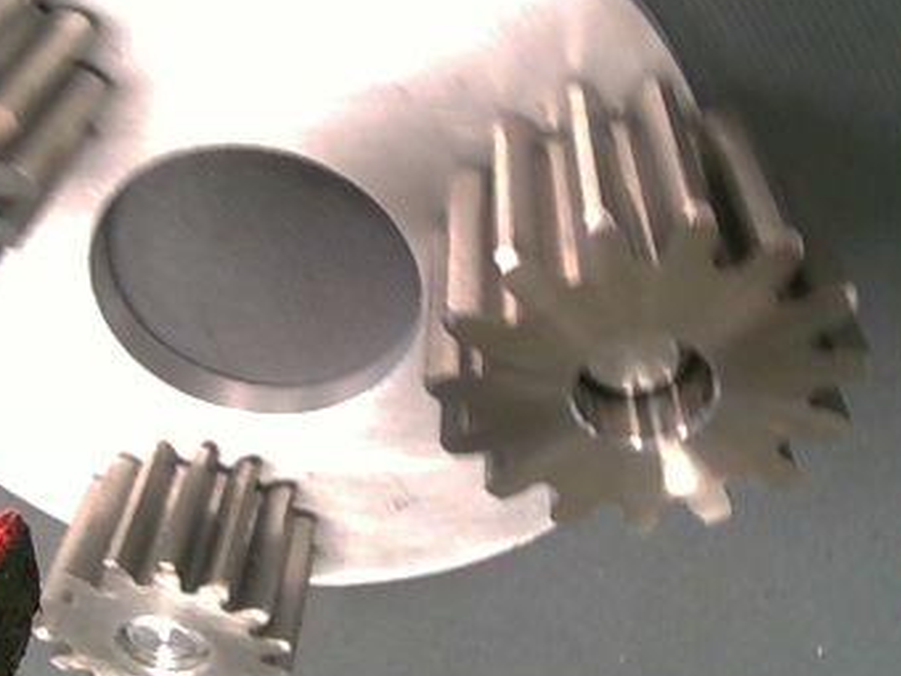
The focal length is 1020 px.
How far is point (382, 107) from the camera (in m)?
0.134
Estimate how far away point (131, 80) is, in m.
0.134
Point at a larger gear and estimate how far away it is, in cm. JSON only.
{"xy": [639, 340], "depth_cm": 11.2}
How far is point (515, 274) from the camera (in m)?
0.108
